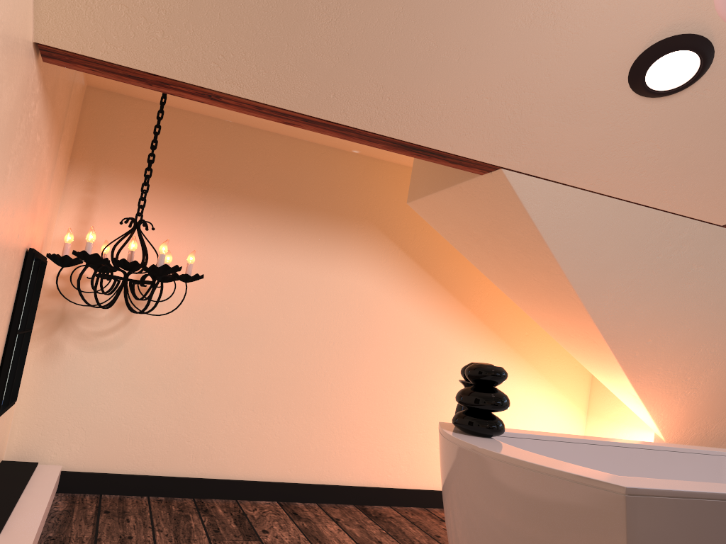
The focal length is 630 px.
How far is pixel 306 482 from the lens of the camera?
11.0 feet

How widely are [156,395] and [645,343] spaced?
2362 millimetres

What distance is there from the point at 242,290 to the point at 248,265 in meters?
0.14

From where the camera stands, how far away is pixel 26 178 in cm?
202

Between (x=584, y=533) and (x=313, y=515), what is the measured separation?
201 centimetres

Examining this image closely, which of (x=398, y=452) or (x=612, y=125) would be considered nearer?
(x=612, y=125)

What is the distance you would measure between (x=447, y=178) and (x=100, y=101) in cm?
174

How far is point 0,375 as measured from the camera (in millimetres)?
2269

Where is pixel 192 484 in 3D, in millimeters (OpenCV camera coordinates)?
(-847, 930, 3121)

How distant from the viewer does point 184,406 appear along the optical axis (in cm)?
313

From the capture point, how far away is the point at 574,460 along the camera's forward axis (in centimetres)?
208

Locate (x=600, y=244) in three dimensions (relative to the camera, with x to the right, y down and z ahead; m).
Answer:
(0.96, -0.21, 2.54)

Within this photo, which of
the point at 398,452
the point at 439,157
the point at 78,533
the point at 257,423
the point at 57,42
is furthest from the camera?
the point at 398,452

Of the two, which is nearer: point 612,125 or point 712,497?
point 712,497

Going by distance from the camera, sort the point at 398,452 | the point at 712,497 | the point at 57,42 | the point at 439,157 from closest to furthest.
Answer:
the point at 712,497, the point at 57,42, the point at 439,157, the point at 398,452

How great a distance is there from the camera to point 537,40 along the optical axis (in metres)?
1.81

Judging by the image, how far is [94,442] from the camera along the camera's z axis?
298 cm

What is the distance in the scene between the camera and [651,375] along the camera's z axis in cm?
312

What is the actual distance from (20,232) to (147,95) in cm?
121

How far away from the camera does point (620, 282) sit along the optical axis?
2689mm

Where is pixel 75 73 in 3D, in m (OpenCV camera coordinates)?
(-1.20, -0.93, 2.62)

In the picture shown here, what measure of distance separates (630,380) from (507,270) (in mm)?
871

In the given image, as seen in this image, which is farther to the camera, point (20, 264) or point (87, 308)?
point (87, 308)
